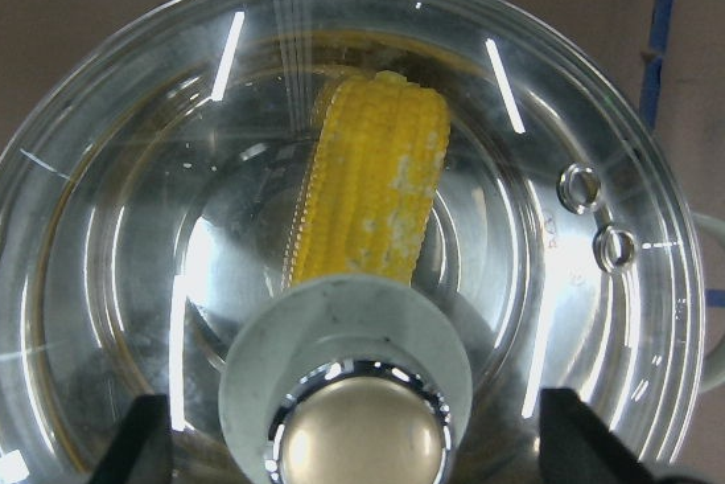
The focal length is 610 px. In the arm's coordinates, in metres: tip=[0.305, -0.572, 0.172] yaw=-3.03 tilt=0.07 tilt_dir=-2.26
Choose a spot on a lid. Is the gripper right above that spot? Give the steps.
Lid: at (131, 232)
Where the gripper would land: (350, 403)
Gap right in the image ~ -0.082 m
Gap up in the image ~ 0.031 m
Image right, in the arm's axes = (cos(yaw), sin(yaw)) = (cos(-3.03), sin(-3.03)) = (-0.994, -0.111)
Image up, in the arm's axes = (-sin(yaw), cos(yaw)) = (0.111, -0.994)
Move = gap right * image right + gap up * image up = -0.082 * (-0.994, -0.111) + 0.031 * (0.111, -0.994) = (0.085, -0.022) m
Goal = tip + move = (0.305, -0.572) + (0.085, -0.022) = (0.390, -0.594) m
Length of the move = sqrt(0.085**2 + (-0.022)**2) = 0.088 m
Lined up (within 0.02 m)? 0.088 >= 0.02, so no
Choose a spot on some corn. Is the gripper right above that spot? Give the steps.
Corn: at (379, 152)
Where the gripper would land: (350, 403)
Gap right in the image ~ 0.021 m
Gap up in the image ~ 0.064 m
Image right, in the arm's axes = (cos(yaw), sin(yaw)) = (cos(-3.03), sin(-3.03)) = (-0.994, -0.111)
Image up, in the arm's axes = (-sin(yaw), cos(yaw)) = (0.111, -0.994)
Move = gap right * image right + gap up * image up = 0.021 * (-0.994, -0.111) + 0.064 * (0.111, -0.994) = (-0.014, -0.066) m
Goal = tip + move = (0.305, -0.572) + (-0.014, -0.066) = (0.291, -0.638) m
Length of the move = sqrt((-0.014)**2 + (-0.066)**2) = 0.067 m
Lined up (within 0.02 m)? 0.067 >= 0.02, so no
